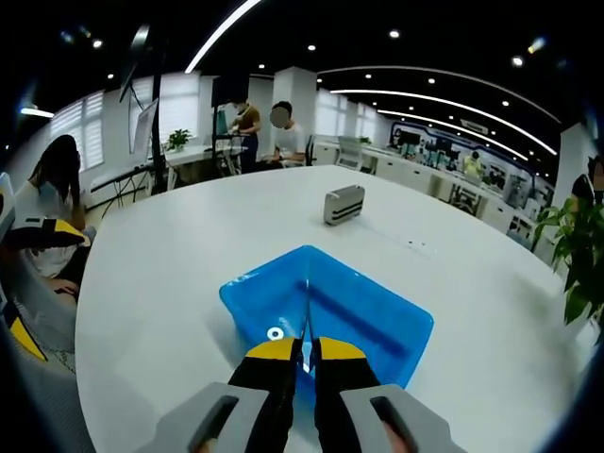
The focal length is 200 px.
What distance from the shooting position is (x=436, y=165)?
3.986 m

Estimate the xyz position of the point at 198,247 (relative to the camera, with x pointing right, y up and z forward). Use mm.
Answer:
(-179, -9, 307)

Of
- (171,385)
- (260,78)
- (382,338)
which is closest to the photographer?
(171,385)

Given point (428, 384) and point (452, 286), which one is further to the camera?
point (452, 286)

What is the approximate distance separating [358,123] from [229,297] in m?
6.602

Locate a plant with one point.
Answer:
(581,255)

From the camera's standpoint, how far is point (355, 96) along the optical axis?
15.686 ft

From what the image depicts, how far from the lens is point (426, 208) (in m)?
0.603

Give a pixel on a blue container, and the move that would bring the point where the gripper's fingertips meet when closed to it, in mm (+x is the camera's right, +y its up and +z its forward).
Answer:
[378, 315], offset (74, -14, 61)

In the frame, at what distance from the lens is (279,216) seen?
0.429 m

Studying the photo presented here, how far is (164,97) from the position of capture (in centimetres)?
253.6

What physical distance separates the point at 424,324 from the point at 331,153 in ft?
10.404

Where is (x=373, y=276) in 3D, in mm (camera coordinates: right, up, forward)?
(102, -51, 278)

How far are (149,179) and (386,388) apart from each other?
7.962 ft

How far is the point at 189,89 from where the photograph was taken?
9.177ft

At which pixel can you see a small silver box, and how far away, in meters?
(343, 203), 0.391 meters

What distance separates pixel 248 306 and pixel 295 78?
14.131ft

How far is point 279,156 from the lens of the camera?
1998 millimetres

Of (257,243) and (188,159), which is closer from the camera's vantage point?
(257,243)

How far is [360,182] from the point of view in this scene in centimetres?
77.8
